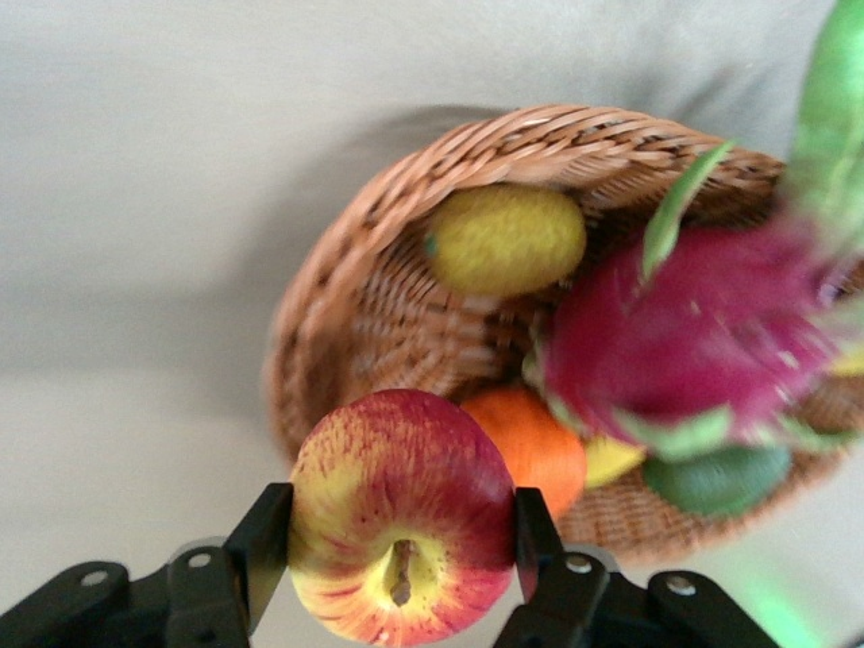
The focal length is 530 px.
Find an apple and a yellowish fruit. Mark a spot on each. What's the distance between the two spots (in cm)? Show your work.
Apple: pixel (402, 520), depth ≈ 13.4 cm
Yellowish fruit: pixel (506, 242), depth ≈ 20.0 cm
Offset across the image ≈ 8.9 cm
Depth offset = 20.0 − 13.4 = 6.6 cm
Distance = √(offset across the image² + depth offset²) = √(8.9² + 6.6²) = 11.1 cm
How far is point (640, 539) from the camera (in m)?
0.331
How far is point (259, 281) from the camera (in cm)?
25.7
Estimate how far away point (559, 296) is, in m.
0.267
